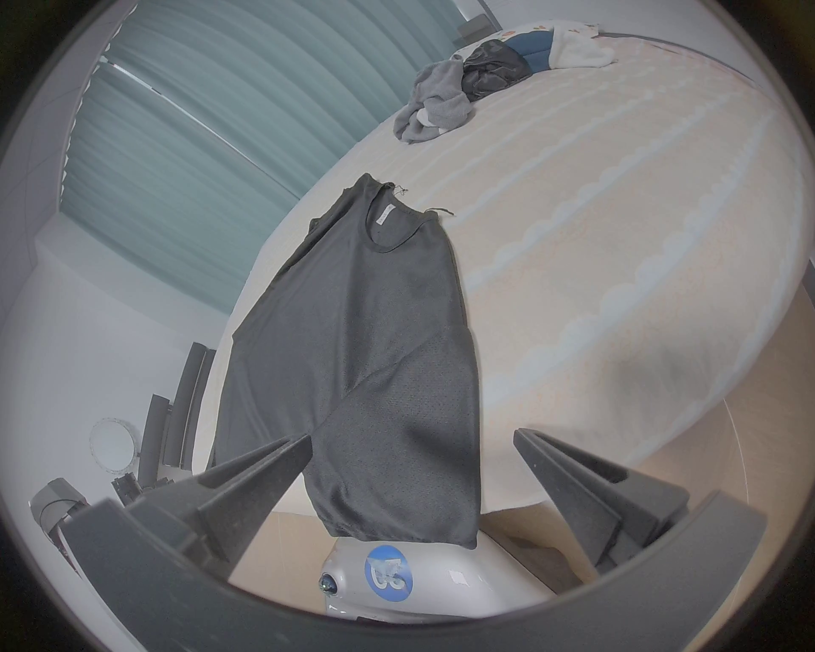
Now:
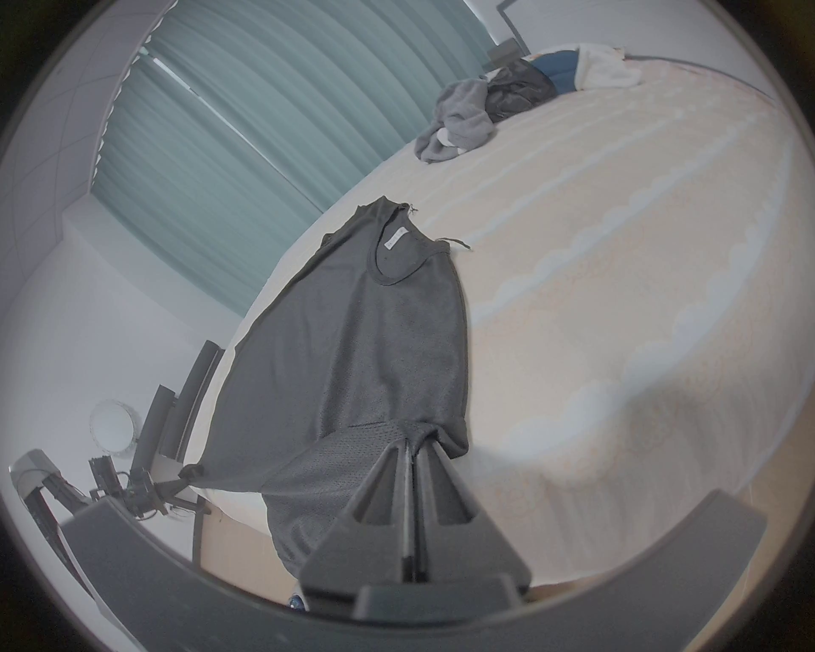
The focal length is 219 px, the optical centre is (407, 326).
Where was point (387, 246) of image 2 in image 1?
[379, 222]
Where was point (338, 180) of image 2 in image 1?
[312, 165]
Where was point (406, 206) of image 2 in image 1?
[392, 186]
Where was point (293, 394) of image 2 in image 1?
[312, 371]
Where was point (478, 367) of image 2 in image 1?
[486, 317]
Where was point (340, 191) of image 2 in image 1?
[315, 175]
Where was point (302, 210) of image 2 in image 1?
[278, 199]
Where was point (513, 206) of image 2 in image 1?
[499, 184]
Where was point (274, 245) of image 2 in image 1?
[251, 238]
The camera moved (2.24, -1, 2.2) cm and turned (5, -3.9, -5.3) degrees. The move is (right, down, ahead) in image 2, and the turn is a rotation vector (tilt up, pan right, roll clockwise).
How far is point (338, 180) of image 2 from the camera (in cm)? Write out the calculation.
In image 1: (312, 165)
Lens distortion: too large to triangulate
Depth ≈ 134.1 cm
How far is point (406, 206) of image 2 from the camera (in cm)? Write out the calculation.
In image 1: (392, 186)
Lens distortion: too large to triangulate
Depth ≈ 29.1 cm
